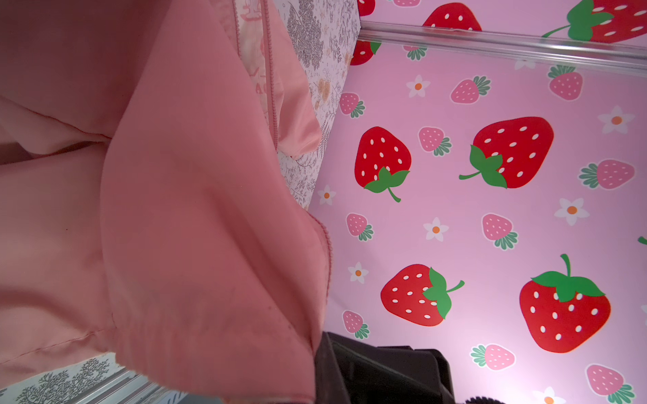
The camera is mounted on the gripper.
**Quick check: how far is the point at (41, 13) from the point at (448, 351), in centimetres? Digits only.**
87.4

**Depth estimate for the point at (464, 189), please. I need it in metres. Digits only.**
0.647

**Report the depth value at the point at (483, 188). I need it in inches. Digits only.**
25.0

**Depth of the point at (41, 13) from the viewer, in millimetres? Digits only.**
125

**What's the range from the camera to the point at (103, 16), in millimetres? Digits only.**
144

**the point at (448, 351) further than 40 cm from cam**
Yes

